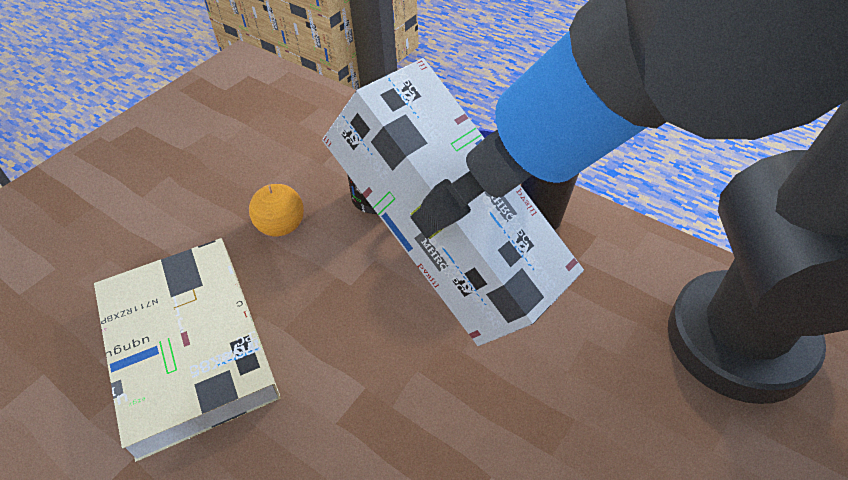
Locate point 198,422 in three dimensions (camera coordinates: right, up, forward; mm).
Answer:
(-206, -167, 565)

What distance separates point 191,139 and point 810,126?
2189 millimetres

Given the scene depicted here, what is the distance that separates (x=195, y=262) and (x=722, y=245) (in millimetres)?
1656

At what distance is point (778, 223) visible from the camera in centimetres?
47.4

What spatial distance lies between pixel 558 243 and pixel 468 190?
11.7 cm

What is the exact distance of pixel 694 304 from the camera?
612 mm

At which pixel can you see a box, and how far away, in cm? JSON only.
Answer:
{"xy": [477, 252], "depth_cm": 44.0}

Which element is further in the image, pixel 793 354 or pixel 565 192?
pixel 565 192

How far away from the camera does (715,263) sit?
68.8cm

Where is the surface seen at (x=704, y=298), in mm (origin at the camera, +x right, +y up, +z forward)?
(279, -58, 616)

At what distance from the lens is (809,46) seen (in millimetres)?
256

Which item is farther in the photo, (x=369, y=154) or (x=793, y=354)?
(x=793, y=354)

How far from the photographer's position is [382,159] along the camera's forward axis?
1.505 ft

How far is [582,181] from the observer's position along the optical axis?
2061 mm

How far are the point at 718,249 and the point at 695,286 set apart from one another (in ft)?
0.335

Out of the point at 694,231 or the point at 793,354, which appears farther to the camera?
the point at 694,231

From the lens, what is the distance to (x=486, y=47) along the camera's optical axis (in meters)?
2.598

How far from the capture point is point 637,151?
2149 millimetres
